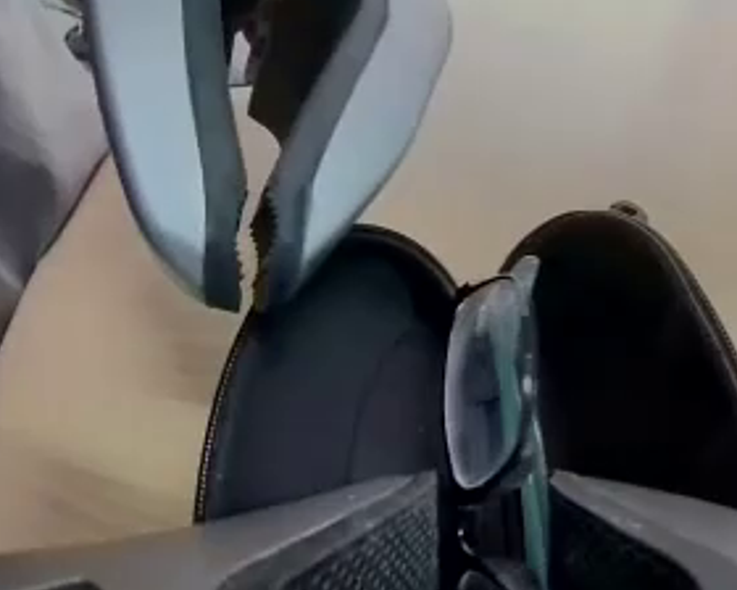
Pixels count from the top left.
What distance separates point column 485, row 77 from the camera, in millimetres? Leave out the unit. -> 228
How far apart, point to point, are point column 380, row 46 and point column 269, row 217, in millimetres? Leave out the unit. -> 47
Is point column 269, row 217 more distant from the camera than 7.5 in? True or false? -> False
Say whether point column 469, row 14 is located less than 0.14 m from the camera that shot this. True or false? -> False
